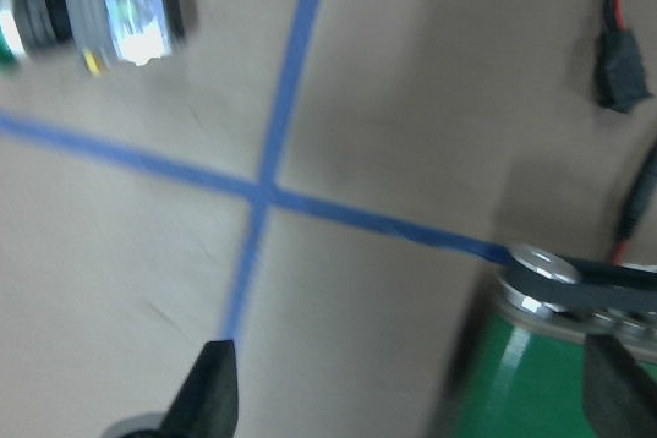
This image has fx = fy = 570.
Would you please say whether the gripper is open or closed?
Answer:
It is open.
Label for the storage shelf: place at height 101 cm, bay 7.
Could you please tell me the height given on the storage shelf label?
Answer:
101 cm
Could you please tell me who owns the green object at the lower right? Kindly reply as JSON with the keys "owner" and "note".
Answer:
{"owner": null, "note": "The owner can't be told from the photo."}
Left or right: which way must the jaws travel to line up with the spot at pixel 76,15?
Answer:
left
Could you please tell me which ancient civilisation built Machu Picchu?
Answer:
The Inca
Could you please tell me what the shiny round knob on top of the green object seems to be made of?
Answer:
It seems to be made of metal.
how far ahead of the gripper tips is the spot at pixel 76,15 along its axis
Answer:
roughly 0.082 m
